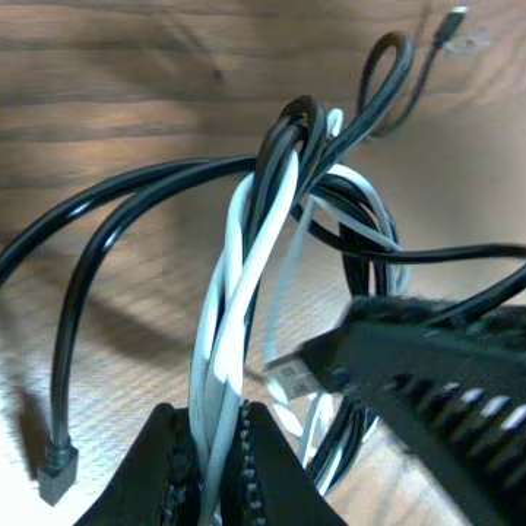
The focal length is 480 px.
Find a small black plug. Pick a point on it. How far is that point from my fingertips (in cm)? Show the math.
Where the fingertips would meet: pixel (207, 431), depth ≈ 9.5 cm
Small black plug: pixel (60, 459), depth ≈ 14.4 cm
Forward = object depth − fingertip depth = 14.4 − 9.5 = 4.9 cm
Right of the fingertips ≈ -4.5 cm
Down from the fingertips ≈ 2.6 cm
Distance = √(forward² + right² + down²) = √(4.9² + (-4.5)² + 2.6²) = 7.1 cm
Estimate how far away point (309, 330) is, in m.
0.233
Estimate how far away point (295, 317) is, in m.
0.226
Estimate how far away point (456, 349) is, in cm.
10.2
